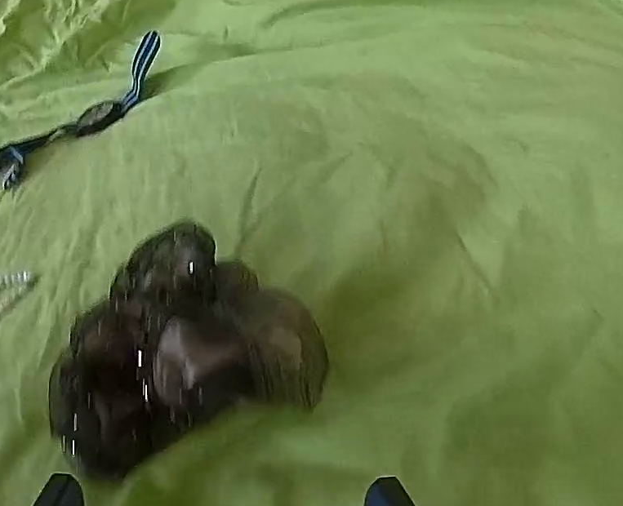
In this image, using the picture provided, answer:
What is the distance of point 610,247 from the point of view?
17.5 cm

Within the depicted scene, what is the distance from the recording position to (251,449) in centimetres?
15.7

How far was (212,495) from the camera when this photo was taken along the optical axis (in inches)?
5.81

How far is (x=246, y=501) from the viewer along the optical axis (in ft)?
0.472

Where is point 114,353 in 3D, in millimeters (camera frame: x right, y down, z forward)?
(-63, 31, 149)

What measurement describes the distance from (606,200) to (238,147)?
200mm

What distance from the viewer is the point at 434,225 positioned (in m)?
0.205

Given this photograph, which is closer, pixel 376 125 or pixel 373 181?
pixel 373 181

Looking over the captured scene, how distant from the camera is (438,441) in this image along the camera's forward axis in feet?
0.473

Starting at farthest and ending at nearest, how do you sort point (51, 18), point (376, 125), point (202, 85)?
point (51, 18) → point (202, 85) → point (376, 125)

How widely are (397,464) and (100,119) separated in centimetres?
37.5

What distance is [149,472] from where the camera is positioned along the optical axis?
0.151 metres

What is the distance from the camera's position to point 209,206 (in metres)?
0.260

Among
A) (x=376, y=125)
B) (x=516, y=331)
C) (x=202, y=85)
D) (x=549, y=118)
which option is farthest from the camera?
(x=202, y=85)

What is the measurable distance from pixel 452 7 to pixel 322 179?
0.620 feet

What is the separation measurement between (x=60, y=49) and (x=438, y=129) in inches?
15.22

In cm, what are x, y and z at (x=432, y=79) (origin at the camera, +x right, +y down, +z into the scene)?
(7.4, -10.6, 28.4)

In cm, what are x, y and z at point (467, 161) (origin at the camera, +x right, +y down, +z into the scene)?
(7.5, -4.5, 23.0)

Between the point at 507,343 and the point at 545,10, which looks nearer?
the point at 507,343

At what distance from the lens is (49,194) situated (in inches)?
13.13

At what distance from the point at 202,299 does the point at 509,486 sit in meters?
0.112

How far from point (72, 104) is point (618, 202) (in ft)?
1.469

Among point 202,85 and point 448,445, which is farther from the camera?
point 202,85
